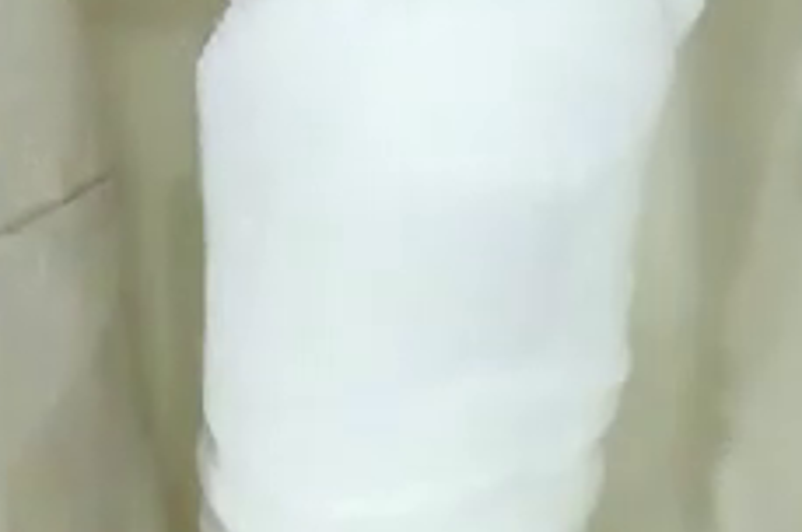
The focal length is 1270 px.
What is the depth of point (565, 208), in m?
0.21
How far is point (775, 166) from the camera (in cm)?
27.2
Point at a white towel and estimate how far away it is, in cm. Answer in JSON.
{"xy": [439, 271], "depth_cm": 20.9}
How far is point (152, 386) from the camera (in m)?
0.31
